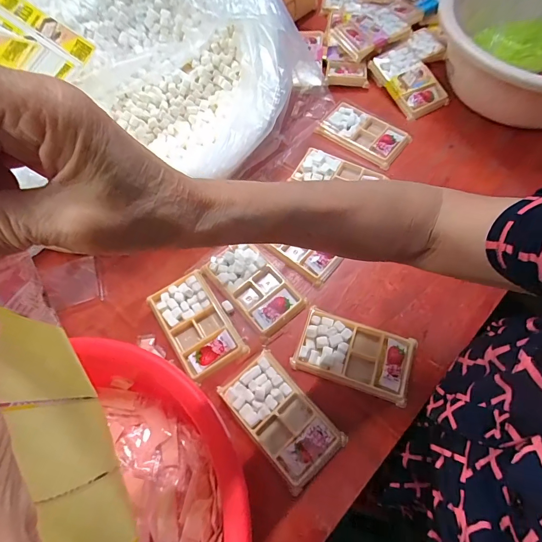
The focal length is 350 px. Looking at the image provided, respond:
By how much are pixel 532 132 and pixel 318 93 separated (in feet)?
1.126

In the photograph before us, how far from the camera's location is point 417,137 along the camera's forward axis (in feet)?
1.801

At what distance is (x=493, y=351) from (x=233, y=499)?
23.5cm

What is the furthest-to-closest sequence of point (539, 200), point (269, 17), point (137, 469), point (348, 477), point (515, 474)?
1. point (269, 17)
2. point (348, 477)
3. point (137, 469)
4. point (539, 200)
5. point (515, 474)

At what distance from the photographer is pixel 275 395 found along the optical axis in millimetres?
398

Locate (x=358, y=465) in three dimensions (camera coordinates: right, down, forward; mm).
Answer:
(94, 210, 381)

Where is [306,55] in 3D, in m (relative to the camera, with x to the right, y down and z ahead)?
(0.061, -0.374, 0.611)

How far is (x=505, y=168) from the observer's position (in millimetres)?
533

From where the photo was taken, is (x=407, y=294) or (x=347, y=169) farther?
(x=347, y=169)

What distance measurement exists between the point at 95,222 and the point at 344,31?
68.6cm

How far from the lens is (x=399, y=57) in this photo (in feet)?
1.950

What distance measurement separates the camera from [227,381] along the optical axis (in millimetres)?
416

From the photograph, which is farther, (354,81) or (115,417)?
(354,81)

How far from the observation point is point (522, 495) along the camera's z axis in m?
0.191

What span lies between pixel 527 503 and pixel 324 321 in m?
0.263

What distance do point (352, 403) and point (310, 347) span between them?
0.259ft

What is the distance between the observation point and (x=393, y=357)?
16.10 inches

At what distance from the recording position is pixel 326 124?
57.4 centimetres

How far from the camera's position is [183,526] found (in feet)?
1.039

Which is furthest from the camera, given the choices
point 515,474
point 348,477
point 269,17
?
point 269,17

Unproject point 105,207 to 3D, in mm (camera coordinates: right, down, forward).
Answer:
(-64, -24, 135)

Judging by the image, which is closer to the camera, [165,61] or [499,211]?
[499,211]

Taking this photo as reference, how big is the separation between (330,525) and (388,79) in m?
0.652
